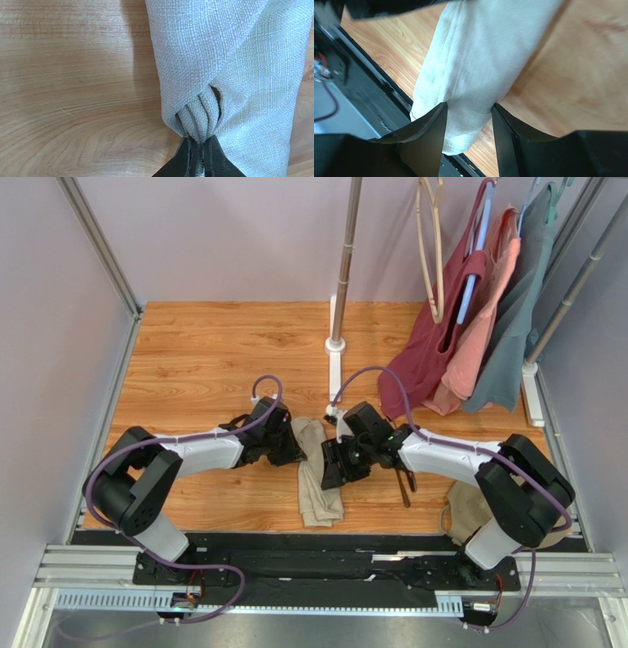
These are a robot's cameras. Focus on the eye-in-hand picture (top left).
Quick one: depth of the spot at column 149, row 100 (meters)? 0.134
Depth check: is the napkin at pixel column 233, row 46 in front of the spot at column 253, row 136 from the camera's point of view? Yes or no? Yes.
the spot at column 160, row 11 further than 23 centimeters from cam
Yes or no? No.
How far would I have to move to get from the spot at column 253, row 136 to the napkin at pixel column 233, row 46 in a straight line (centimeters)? 6.0
